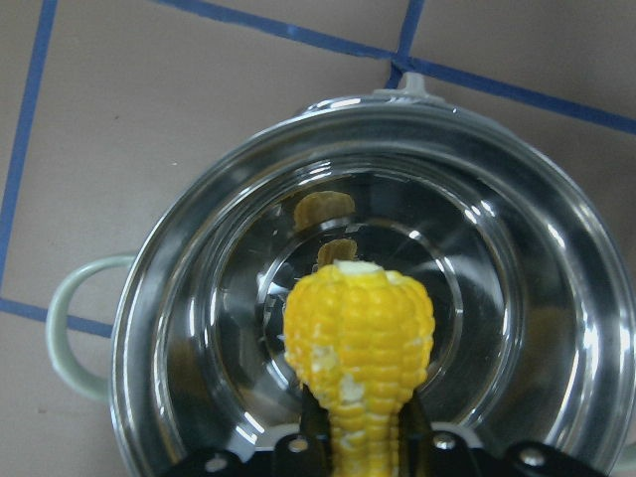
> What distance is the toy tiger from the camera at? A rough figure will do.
I can't tell, because I don't see any toy tiger.
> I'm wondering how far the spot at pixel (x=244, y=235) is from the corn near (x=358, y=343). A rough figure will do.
0.15 metres
